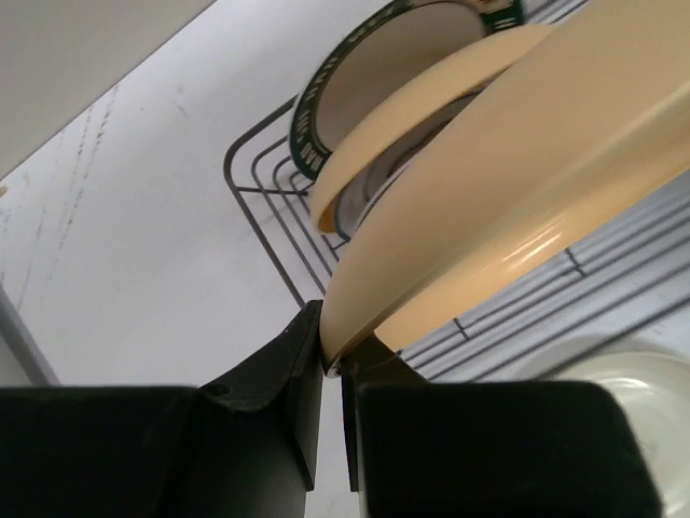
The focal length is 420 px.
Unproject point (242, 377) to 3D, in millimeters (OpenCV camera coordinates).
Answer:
(-20, 22, 81)

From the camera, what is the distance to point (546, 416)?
31 mm

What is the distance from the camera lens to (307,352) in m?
0.096

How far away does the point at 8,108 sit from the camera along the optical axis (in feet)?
1.292

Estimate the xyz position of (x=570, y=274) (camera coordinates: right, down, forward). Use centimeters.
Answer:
(19.9, 0.7, 36.3)

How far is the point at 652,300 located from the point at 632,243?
0.053 m

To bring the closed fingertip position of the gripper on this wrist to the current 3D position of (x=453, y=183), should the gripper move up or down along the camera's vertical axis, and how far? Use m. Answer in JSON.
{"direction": "up", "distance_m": 0.034}

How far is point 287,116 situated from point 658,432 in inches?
17.14

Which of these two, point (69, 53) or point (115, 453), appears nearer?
point (115, 453)

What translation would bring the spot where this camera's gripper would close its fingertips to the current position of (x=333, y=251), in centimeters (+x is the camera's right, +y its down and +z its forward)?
(-0.5, -3.0, 23.7)

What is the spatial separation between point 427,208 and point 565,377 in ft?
1.143

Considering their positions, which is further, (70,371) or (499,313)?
(70,371)

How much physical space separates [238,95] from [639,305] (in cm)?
41.7

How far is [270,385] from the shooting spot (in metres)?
0.077

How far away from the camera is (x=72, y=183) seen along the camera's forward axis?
0.454 m

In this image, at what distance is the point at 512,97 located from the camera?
84 millimetres

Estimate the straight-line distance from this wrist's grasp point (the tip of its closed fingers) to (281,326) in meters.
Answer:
0.267

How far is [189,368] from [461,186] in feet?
1.350

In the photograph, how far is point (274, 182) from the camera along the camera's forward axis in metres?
0.397

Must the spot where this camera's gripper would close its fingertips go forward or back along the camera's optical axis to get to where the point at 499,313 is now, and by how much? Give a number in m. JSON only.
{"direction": "forward", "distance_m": 0.225}

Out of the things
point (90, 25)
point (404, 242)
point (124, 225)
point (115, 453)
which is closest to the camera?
point (115, 453)

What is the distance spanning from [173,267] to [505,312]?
1.079ft

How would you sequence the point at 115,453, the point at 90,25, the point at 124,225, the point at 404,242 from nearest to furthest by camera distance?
1. the point at 115,453
2. the point at 404,242
3. the point at 90,25
4. the point at 124,225

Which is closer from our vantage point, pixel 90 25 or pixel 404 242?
pixel 404 242

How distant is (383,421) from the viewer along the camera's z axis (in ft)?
0.100

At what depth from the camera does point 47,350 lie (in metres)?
0.464

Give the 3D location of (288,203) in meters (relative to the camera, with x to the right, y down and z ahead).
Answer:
(-0.054, -0.060, 0.394)
